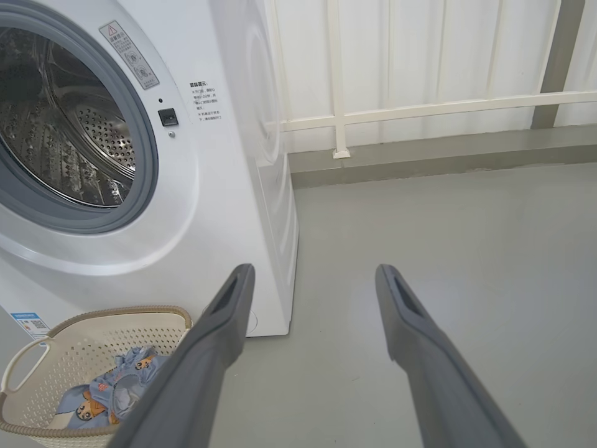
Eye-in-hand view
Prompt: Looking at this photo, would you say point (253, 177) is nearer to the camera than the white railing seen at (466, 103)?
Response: yes

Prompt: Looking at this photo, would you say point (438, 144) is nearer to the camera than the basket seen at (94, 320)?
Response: no

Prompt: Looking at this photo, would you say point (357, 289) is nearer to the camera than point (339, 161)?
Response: yes

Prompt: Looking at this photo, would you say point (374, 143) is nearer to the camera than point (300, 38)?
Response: no

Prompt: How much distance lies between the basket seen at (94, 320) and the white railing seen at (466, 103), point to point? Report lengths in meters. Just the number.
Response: 1.301

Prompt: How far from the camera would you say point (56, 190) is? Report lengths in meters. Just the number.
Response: 0.549

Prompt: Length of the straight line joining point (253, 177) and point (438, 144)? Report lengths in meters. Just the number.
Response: 1.060

